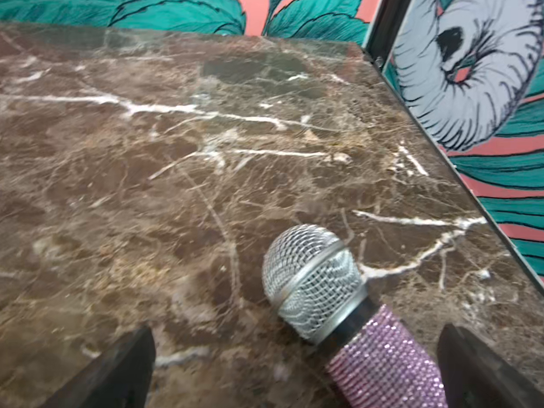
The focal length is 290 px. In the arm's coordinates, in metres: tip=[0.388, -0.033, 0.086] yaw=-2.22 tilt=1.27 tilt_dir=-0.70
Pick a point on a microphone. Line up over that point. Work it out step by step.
Microphone: at (383, 370)
Where the gripper would land: (268, 398)
Error right in the picture ≈ 0.046 m
Error up in the picture ≈ 0.004 m
Picture right, in the arm's axes = (cos(yaw), sin(yaw)) = (cos(-2.22), sin(-2.22)) = (-0.605, -0.797)
Picture up, in the arm's axes = (-sin(yaw), cos(yaw)) = (0.797, -0.605)
Move = error right · picture right + error up · picture up = 0.046 · (-0.605, -0.797) + 0.004 · (0.797, -0.605) = (-0.025, -0.039) m
Goal = tip + move = (0.388, -0.033) + (-0.025, -0.039) = (0.363, -0.072) m
Distance to move = √((-0.025)² + (-0.039)²) = 0.046 m
Lined up to begin with (within 0.02 m)? 0.046 ≥ 0.02, so no
